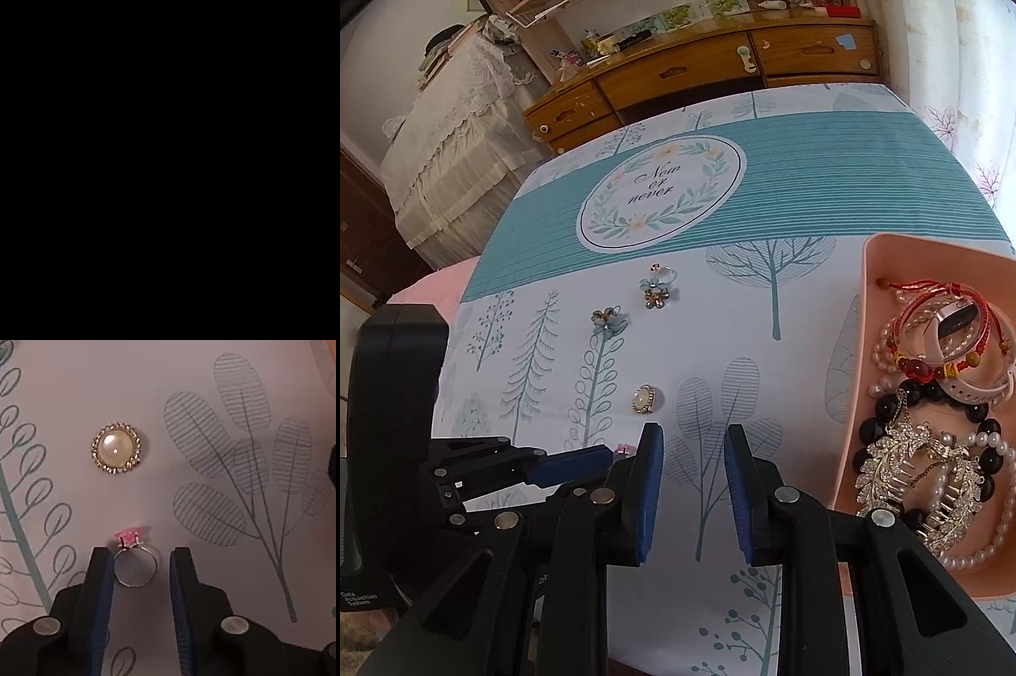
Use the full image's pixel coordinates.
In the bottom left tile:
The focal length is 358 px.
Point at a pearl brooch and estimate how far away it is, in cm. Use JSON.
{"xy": [116, 448], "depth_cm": 14.2}
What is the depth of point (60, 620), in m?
0.080
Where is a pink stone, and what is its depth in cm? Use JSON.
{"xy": [133, 563], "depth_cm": 13.4}
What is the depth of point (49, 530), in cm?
13.2
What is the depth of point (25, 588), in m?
0.125
